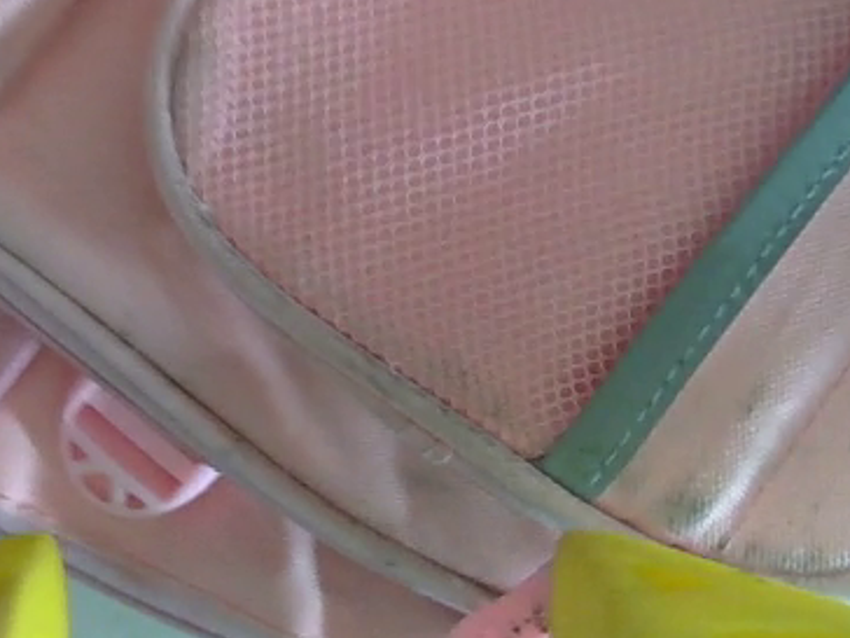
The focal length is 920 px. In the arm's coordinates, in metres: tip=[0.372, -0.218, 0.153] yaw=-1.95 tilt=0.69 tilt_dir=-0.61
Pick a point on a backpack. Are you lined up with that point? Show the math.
Backpack: pixel (573, 31)
Spot straight below the gripper: (232, 505)
Offset right in the picture ≈ 0.045 m
Offset up in the picture ≈ 0.072 m
Picture right, in the arm's axes = (cos(yaw), sin(yaw)) = (cos(-1.95), sin(-1.95)) = (-0.370, -0.929)
Picture up, in the arm's axes = (-sin(yaw), cos(yaw)) = (0.929, -0.370)
Move = offset right × picture right + offset up × picture up = 0.045 × (-0.370, -0.929) + 0.072 × (0.929, -0.370) = (0.050, -0.068) m
New position = tip + move = (0.372, -0.218) + (0.050, -0.068) = (0.422, -0.286) m
Distance to move = √(0.050² + (-0.068)²) = 0.084 m
Lined up (within 0.02 m)? 0.084 ≥ 0.02, so no
